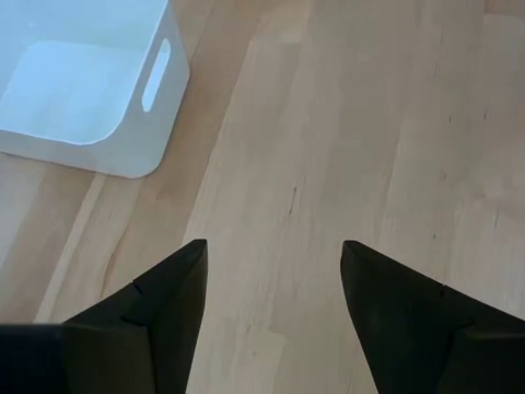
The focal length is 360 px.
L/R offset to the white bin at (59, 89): Left by 18.3cm.
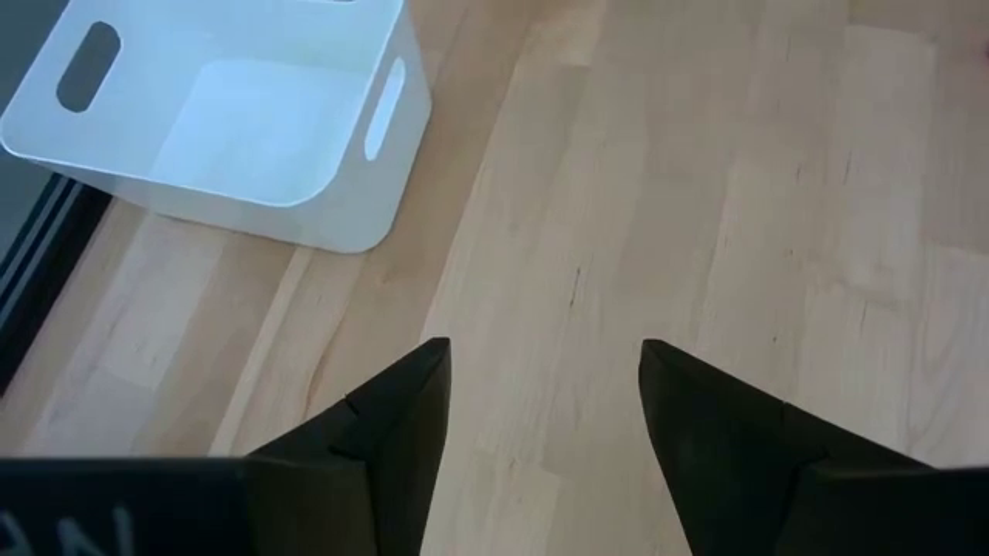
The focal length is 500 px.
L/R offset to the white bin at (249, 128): Left by 17.9cm.
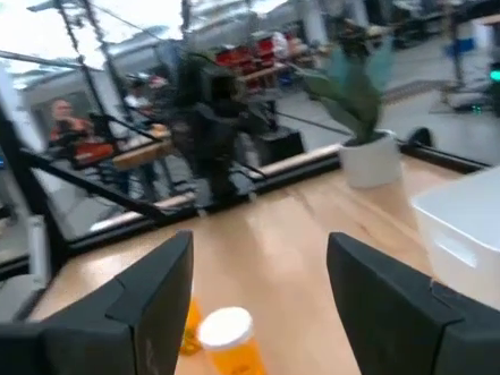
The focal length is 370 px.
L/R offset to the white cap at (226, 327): Left by 1.3cm.
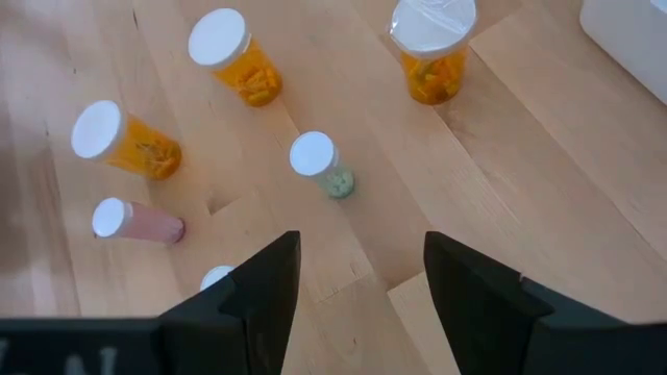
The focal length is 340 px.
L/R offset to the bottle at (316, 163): Left by 1.9cm.
